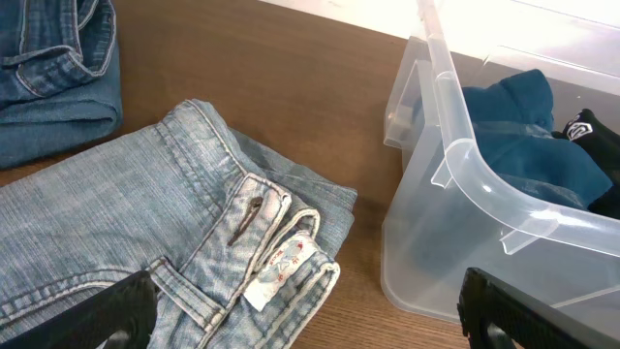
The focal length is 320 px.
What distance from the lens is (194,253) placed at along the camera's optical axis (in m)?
0.177

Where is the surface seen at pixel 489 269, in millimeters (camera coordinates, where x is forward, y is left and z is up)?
(158, -90, -47)

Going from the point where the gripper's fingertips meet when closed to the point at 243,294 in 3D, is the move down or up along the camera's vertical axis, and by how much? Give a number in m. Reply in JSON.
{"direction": "down", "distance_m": 0.027}

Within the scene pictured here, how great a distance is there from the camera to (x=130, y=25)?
401 millimetres

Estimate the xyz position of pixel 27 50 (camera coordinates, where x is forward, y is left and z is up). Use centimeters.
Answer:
(24.5, 22.2, 9.7)

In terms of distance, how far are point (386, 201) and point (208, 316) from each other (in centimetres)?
18.1

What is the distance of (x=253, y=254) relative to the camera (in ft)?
0.528

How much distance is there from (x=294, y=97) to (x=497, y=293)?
0.316 meters

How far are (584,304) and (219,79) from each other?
0.361 meters

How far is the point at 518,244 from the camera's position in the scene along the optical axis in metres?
0.124

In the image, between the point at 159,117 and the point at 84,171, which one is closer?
the point at 84,171

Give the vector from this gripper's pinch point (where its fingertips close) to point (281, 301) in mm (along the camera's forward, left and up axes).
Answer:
(61, 14, -29)

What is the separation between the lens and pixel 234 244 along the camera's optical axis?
0.551 feet

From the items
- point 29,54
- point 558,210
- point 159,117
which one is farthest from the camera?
point 159,117

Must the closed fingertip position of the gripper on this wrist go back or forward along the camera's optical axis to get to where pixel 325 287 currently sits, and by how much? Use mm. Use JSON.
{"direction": "forward", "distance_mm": 68}

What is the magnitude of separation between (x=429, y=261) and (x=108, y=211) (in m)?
0.190

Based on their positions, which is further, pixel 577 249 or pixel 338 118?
pixel 338 118

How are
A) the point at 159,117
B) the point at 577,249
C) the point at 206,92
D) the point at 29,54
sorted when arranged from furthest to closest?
1. the point at 206,92
2. the point at 159,117
3. the point at 29,54
4. the point at 577,249

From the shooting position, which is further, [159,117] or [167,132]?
[159,117]

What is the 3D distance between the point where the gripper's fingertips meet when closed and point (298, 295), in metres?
0.067

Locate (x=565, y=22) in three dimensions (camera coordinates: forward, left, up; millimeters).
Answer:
(290, -237, 142)

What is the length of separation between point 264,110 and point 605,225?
286mm

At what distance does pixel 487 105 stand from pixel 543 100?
4.6cm

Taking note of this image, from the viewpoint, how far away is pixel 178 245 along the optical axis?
181mm

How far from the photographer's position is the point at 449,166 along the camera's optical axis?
0.125 meters

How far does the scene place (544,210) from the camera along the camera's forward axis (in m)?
0.109

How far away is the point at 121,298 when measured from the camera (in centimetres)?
7.8
